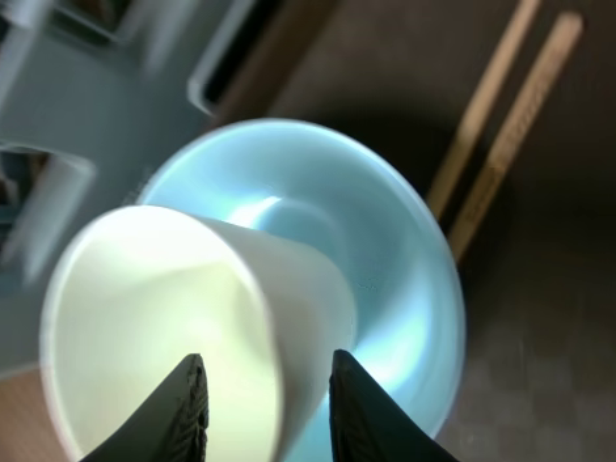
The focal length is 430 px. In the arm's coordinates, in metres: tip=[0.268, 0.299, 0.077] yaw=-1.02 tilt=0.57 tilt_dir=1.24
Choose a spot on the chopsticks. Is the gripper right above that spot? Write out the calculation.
Chopsticks: at (520, 114)
Going straight down, the gripper lands at: (340, 318)
Error right in the image ≈ 0.065 m
Error up in the image ≈ 0.077 m
Image right, in the arm's axes = (cos(yaw), sin(yaw)) = (cos(-1.02), sin(-1.02)) = (0.523, -0.852)
Image up, in the arm's axes = (-sin(yaw), cos(yaw)) = (0.852, 0.523)
Move = error right × image right + error up × image up = 0.065 × (0.523, -0.852) + 0.077 × (0.852, 0.523) = (0.100, -0.015) m
Goal = tip + move = (0.268, 0.299) + (0.100, -0.015) = (0.368, 0.284) m
Distance to move = √(0.100² + (-0.015)²) = 0.101 m
Lined up (within 0.02 m)? 0.101 ≥ 0.02, so no
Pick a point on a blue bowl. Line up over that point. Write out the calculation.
Blue bowl: at (382, 262)
Going straight down, the gripper lands at: (340, 318)
Error right in the image ≈ 0.018 m
Error up in the image ≈ 0.024 m
Image right, in the arm's axes = (cos(yaw), sin(yaw)) = (cos(-1.02), sin(-1.02)) = (0.523, -0.852)
Image up, in the arm's axes = (-sin(yaw), cos(yaw)) = (0.852, 0.523)
Move = error right × image right + error up × image up = 0.018 × (0.523, -0.852) + 0.024 × (0.852, 0.523) = (0.030, -0.003) m
Goal = tip + move = (0.268, 0.299) + (0.030, -0.003) = (0.298, 0.296) m
Distance to move = √(0.030² + (-0.003)²) = 0.030 m
Already lined up (within 0.02 m)? 0.030 ≥ 0.02, so no
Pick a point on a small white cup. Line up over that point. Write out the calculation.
Small white cup: at (146, 342)
Going straight down, the gripper lands at: (340, 318)
Error right in the image ≈ -0.042 m
Error up in the image ≈ 0.002 m
Image right, in the arm's axes = (cos(yaw), sin(yaw)) = (cos(-1.02), sin(-1.02)) = (0.523, -0.852)
Image up, in the arm's axes = (-sin(yaw), cos(yaw)) = (0.852, 0.523)
Move = error right × image right + error up × image up = -0.042 × (0.523, -0.852) + 0.002 × (0.852, 0.523) = (-0.020, 0.037) m
Goal = tip + move = (0.268, 0.299) + (-0.020, 0.037) = (0.248, 0.336) m
Distance to move = √((-0.020)² + 0.037²) = 0.042 m
Already lined up (within 0.02 m)? 0.042 ≥ 0.02, so no
